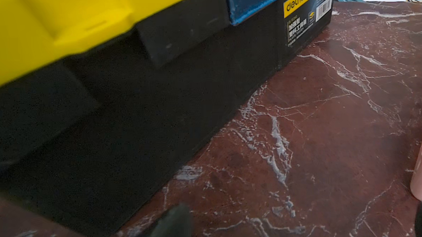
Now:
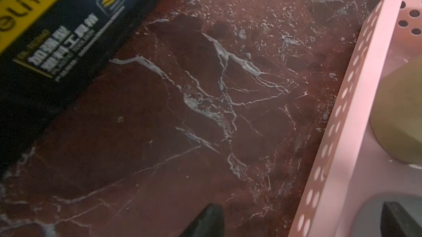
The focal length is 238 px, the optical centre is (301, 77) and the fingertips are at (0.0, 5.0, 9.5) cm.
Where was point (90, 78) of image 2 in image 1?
[292, 57]
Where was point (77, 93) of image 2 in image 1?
[286, 63]
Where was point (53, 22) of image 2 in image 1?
[298, 13]
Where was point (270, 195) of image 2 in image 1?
[401, 125]
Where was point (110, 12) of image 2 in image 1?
[309, 23]
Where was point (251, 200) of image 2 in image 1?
[388, 125]
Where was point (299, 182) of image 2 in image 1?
out of view
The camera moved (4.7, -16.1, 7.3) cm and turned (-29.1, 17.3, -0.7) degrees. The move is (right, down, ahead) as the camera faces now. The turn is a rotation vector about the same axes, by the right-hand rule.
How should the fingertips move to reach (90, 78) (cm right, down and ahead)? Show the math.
Same point in image 1: (292, 57)
Lens distortion: small
With the camera's turn undone = (292, 57) rotated by (29.1, -17.3, 0.7) degrees = (206, -91)
Shift in y = -91 - 78 = -169 px
Pixels from centre = -91 - 77 = -168 px
Depth = (focal length * move down - pixels from centre * move ahead) / shift = (238 * (-16.1) - (-168) * 7.3) / (-169) = (-3831.8 - (-1226.4)) / (-169) = -2605.4 / (-169) = 15.4 cm
Right of the camera = (x - centre x) * depth / focal length = (90 - 301) * 15.4 / 238 = -13.7 cm
Down from the camera = (y - centre y) * depth / focal length = (78 - 77) * 15.4 / 238 = 0.1 cm
From the fingertips = (right, down, depth) - fingertips = (-13.7, 0.1, 15.4) - (0.0, 5.0, 9.5) = (-13.7, -4.9, 5.9) cm
Between the fingers? no
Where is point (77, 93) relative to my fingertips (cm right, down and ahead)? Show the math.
Same point in image 1: (286, 63)
Lens distortion: small
With the camera's turn undone = (286, 63) rotated by (29.1, -17.3, 0.7) degrees = (199, -83)
Shift in y = -83 - 93 = -176 px
Pixels from centre = -83 - 77 = -160 px
Depth = (focal length * move down - pixels from centre * move ahead) / shift = (238 * (-16.1) - (-160) * 7.3) / (-176) = (-3831.8 - (-1168)) / (-176) = -2663.8 / (-176) = 15.1 cm
Right of the camera = (x - centre x) * depth / focal length = (77 - 301) * 15.1 / 238 = -14.2 cm
Down from the camera = (y - centre y) * depth / focal length = (93 - 77) * 15.1 / 238 = 1.0 cm
From the fingertips = (right, down, depth) - fingertips = (-14.2, 1.0, 15.1) - (0.0, 5.0, 9.5) = (-14.2, -4.0, 5.6) cm
Between the fingers? no
